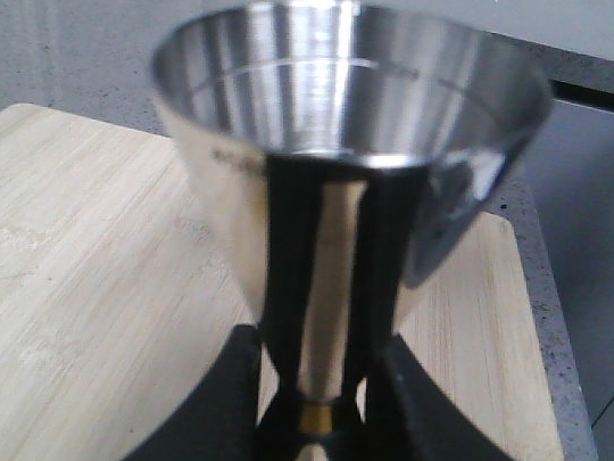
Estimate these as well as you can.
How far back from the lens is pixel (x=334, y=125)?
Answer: Around 12.7 cm.
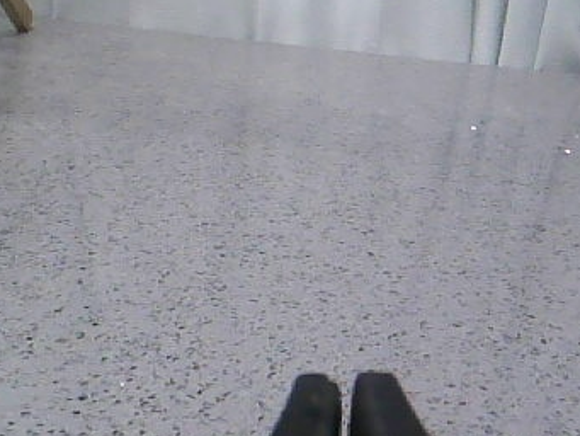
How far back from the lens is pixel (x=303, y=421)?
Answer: Around 9.7 cm.
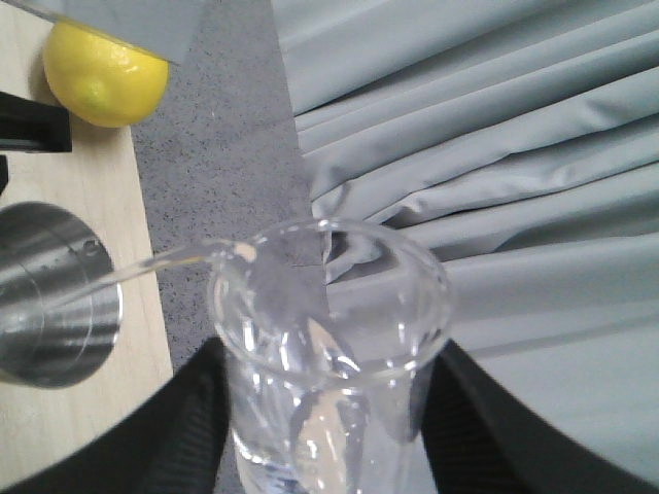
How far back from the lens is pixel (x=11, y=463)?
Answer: Around 23.3 cm.
